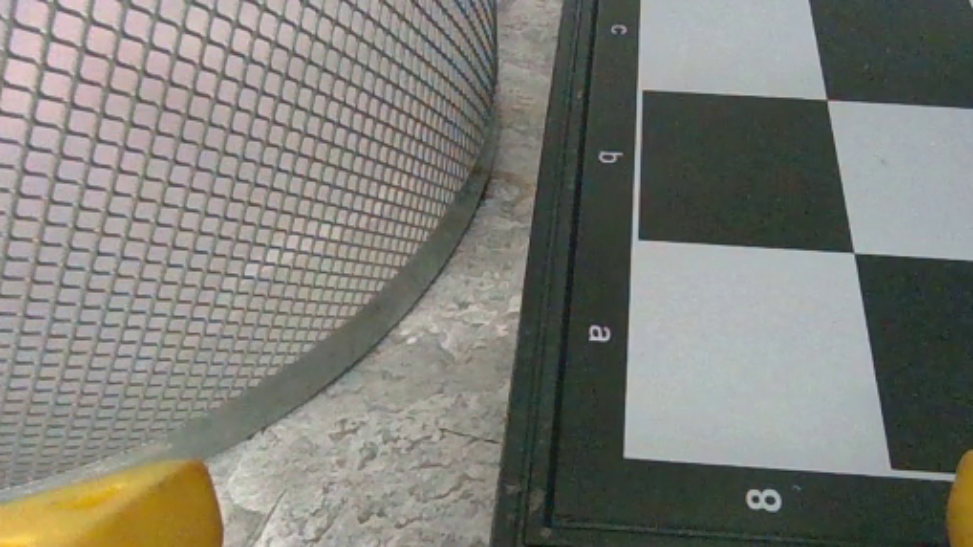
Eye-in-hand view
tip-to-black-and-white checkerboard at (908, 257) offset	0.060 metres right / 0.006 metres up / 0.051 metres forward
